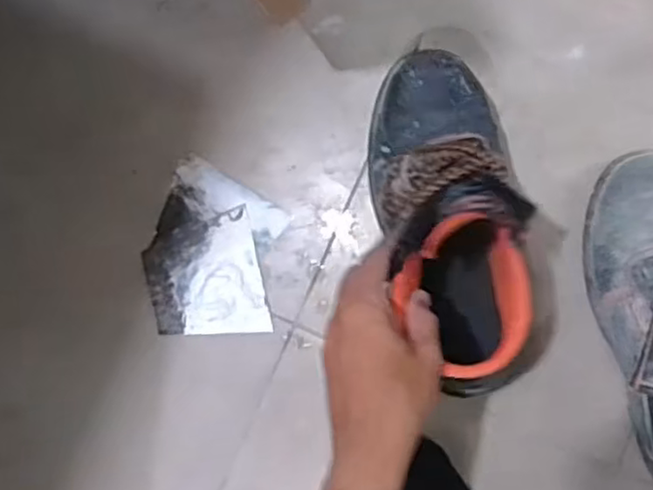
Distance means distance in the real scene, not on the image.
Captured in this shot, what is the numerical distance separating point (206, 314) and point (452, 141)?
0.260 metres

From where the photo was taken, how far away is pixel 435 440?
0.564 meters

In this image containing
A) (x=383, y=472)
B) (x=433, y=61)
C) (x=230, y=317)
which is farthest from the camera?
(x=230, y=317)

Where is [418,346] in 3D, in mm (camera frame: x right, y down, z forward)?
(60, 64, 428)

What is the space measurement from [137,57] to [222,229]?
177 millimetres

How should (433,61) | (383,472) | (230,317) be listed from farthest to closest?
(230,317), (433,61), (383,472)

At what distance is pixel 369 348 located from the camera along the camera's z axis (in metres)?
0.413

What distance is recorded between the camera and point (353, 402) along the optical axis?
40.4 cm

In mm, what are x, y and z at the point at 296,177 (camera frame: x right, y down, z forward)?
(-24, -60, 604)

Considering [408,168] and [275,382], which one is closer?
[408,168]

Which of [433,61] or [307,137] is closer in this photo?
[433,61]

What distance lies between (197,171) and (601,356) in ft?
1.257

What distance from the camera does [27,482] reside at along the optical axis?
2.036 feet

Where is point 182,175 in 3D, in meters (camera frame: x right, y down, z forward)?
(-0.121, -0.061, 0.617)

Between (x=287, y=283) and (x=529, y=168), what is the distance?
23.1 cm

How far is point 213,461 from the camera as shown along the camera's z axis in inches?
24.19

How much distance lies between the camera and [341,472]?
1.274 feet

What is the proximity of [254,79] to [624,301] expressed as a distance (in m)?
0.364

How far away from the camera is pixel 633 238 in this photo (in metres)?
0.487

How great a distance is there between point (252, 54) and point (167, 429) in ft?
1.086

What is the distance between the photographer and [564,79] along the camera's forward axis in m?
0.557

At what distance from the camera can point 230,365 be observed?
1.989 feet

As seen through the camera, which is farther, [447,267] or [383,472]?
[447,267]
